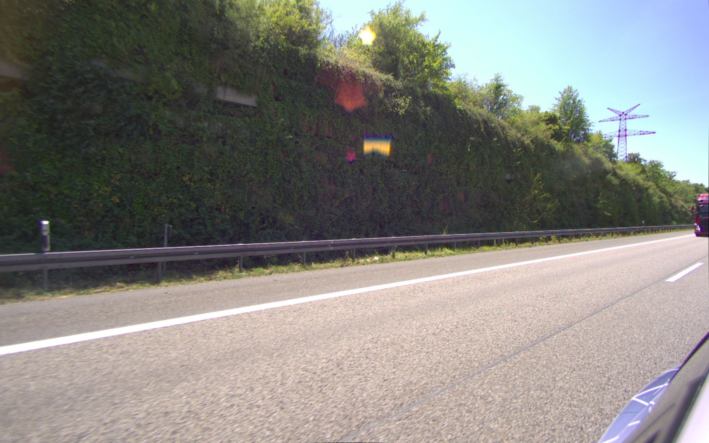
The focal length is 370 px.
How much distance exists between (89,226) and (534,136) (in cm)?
3013

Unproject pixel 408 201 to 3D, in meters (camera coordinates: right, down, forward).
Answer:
(3.01, -0.80, 18.69)

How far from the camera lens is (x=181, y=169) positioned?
11.5 m

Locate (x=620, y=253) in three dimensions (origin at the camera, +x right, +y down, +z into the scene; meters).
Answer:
(11.66, 1.48, 15.76)

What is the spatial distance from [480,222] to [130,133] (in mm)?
18224

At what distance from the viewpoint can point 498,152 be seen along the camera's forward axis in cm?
2530

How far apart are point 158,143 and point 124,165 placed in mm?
1151

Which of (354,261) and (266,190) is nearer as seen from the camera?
(354,261)

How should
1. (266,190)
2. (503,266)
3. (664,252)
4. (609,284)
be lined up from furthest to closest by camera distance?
1. (664,252)
2. (266,190)
3. (503,266)
4. (609,284)

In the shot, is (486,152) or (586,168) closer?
(486,152)

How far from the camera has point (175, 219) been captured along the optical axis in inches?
431

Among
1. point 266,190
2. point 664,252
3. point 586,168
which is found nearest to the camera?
point 266,190

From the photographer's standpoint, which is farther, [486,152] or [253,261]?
[486,152]

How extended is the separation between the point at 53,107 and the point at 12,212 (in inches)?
107

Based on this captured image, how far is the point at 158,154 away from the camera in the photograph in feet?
36.3

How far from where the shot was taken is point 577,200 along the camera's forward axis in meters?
33.9

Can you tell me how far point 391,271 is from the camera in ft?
32.6

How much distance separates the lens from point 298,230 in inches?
544

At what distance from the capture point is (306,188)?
47.6 feet

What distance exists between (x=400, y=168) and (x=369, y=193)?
3.15 m

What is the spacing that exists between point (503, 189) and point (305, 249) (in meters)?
18.9

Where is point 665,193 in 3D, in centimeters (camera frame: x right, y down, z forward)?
(5311, -378, 6154)

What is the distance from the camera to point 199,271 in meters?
10.5
